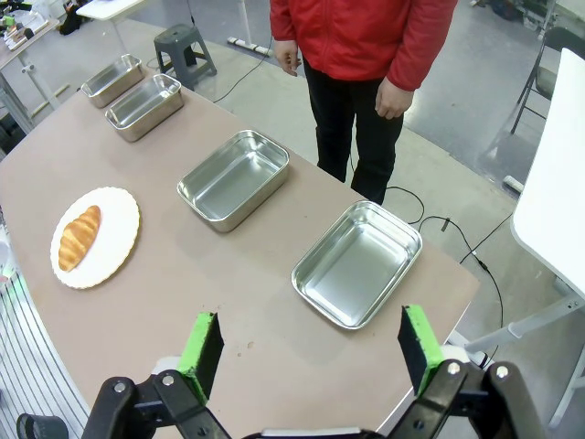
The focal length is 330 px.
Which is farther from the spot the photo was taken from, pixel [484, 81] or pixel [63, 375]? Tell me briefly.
The more distant is pixel [484, 81].

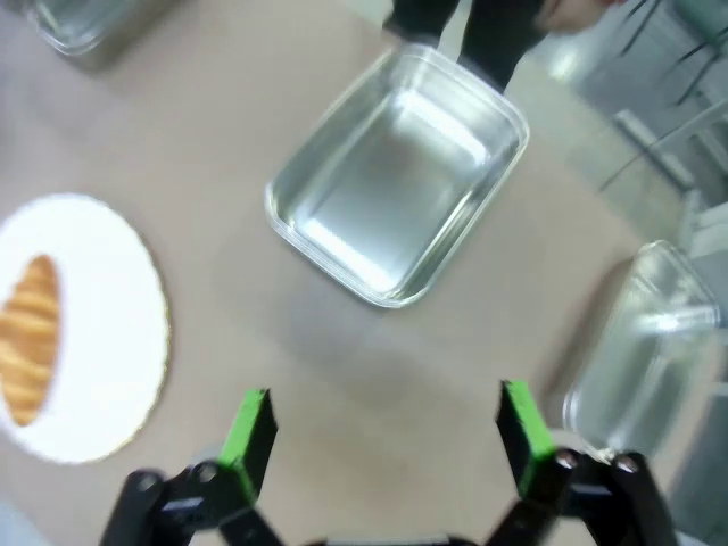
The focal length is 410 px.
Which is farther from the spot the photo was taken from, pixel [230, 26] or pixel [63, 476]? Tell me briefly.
The more distant is pixel [230, 26].

